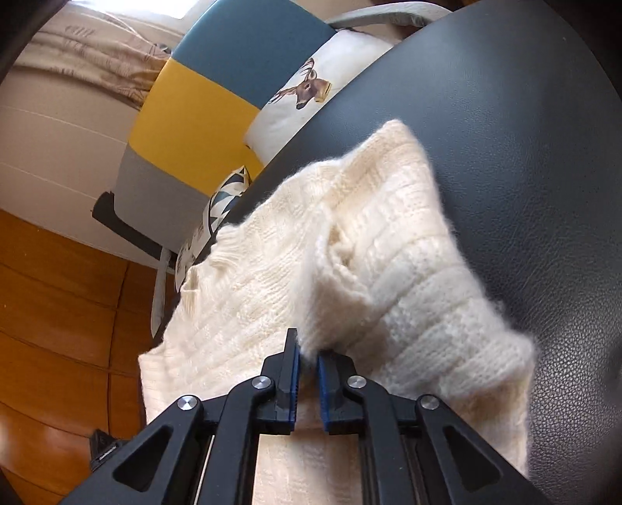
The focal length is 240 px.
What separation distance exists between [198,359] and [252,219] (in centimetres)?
14.4

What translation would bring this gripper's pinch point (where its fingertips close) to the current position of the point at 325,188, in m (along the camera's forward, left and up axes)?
(0.023, -0.012, 0.091)

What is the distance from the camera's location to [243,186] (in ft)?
2.312

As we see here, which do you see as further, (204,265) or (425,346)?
(204,265)

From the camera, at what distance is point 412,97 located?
13.5 centimetres

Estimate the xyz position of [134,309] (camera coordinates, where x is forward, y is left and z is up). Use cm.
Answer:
(114.5, 102.1, -22.8)

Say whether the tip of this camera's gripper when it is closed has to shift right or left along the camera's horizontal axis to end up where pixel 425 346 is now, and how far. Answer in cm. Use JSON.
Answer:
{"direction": "right", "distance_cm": 3.9}

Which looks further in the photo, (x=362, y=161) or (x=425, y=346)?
(x=362, y=161)

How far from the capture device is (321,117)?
224 mm

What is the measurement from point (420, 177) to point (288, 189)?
121mm

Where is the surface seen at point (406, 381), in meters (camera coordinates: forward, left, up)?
(0.076, -0.037, -0.041)

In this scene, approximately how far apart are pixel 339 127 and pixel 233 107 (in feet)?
1.973

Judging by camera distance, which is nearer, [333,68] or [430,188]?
[430,188]

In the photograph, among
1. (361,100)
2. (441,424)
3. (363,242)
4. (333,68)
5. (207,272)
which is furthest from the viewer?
(333,68)

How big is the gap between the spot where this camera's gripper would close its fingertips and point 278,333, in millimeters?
17

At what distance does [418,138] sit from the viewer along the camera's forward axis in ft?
0.410

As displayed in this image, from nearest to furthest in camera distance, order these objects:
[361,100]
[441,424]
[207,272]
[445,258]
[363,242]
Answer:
[441,424] → [445,258] → [363,242] → [361,100] → [207,272]

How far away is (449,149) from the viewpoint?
0.350ft

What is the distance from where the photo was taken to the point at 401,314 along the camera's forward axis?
0.081 metres

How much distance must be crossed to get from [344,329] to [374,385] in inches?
1.11

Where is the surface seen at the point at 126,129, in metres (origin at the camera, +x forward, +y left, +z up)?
(0.709, 0.817, 0.643)

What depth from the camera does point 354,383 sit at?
77 millimetres

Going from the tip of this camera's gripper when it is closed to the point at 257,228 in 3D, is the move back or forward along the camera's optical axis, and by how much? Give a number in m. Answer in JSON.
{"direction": "forward", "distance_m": 0.086}

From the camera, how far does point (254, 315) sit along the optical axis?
0.153 m

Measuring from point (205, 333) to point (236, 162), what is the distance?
27.18 inches

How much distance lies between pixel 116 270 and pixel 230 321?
1.529 m

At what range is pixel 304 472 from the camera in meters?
0.100
